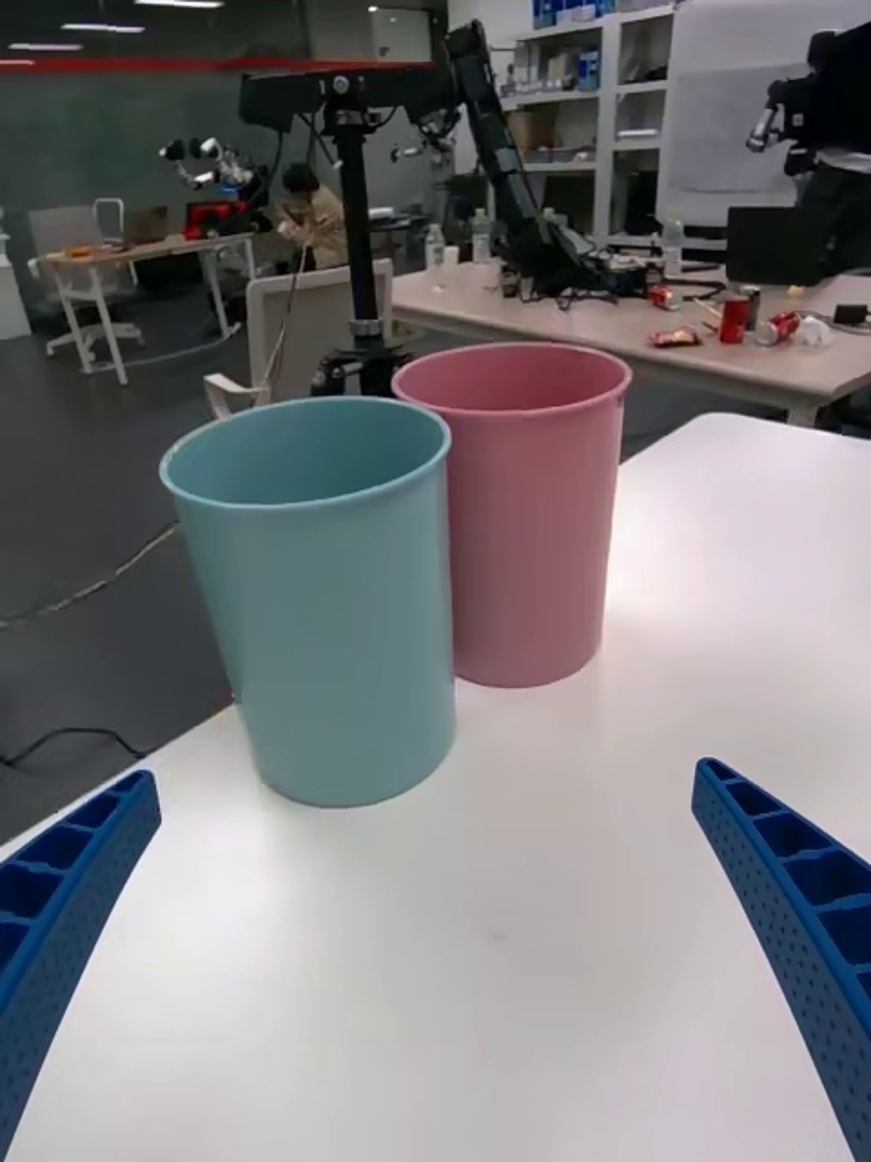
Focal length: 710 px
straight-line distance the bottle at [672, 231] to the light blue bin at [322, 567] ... 241.6 cm.
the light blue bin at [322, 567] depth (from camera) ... 35.8 cm.
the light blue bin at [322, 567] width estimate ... 14.0 cm.
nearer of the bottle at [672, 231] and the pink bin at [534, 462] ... The pink bin.
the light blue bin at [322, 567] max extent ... 26.4 cm.
